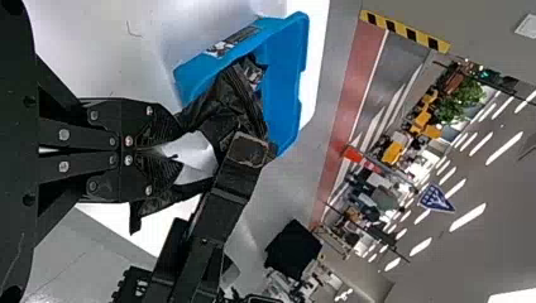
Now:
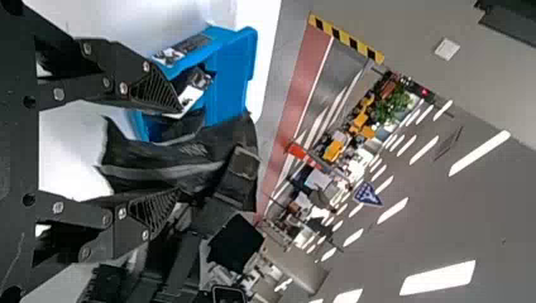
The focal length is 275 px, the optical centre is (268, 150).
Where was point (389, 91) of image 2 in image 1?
[456, 85]
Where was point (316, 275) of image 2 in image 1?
[380, 286]
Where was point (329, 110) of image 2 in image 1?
[385, 111]
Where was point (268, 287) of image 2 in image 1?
[328, 296]
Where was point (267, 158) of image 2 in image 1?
[321, 163]
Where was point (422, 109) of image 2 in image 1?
[499, 102]
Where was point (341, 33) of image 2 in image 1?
[397, 24]
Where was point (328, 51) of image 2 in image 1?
[381, 48]
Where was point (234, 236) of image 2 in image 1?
[290, 242]
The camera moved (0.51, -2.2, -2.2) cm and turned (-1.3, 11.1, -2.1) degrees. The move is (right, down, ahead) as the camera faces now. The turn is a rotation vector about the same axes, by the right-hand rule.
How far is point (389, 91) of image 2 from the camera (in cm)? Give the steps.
Match in image 1: (456, 85)
Lens distortion: small
Corrected for the turn = (456, 85) rotated by (1.3, -11.1, 2.1) degrees = (389, 91)
Shift in x = 389 - 389 = 0 px, too small to triangulate
Estimated depth ≈ 837.4 cm
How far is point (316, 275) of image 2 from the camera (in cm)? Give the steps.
Match in image 1: (380, 286)
Lens distortion: small
Corrected for the turn = (380, 286) rotated by (1.3, -11.1, 2.1) degrees = (316, 274)
Shift in y = 274 - 275 = -1 px, too small to triangulate
Estimated depth ≈ 674.4 cm
